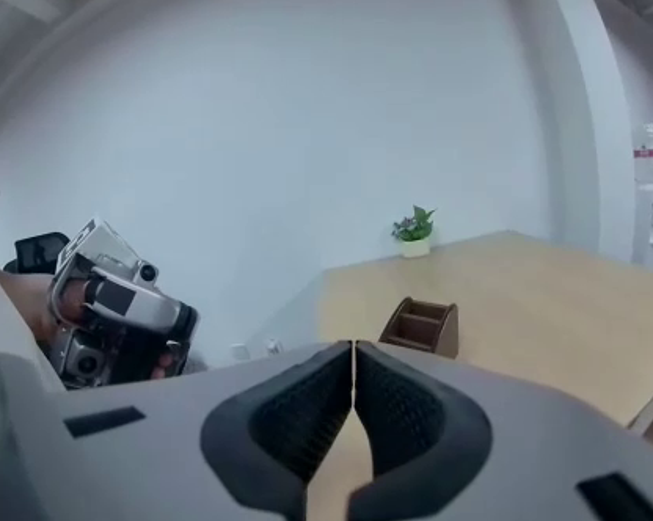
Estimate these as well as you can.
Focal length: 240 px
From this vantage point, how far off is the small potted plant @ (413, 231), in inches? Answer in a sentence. The small potted plant @ (413, 231) has a depth from the camera of 37.1 inches.
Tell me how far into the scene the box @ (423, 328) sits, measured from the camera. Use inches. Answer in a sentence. The estimated depth of the box @ (423, 328) from the camera is 14.8 inches.
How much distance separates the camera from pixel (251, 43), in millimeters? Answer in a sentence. In camera coordinates, pixel (251, 43) has a depth of 802 millimeters.
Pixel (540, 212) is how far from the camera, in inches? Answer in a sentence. Looking through the camera, pixel (540, 212) is about 39.0 inches away.
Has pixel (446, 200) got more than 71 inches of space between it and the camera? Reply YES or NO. NO
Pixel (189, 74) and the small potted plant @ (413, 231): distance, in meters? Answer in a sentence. The segment joining pixel (189, 74) and the small potted plant @ (413, 231) has a length of 1.269 meters.
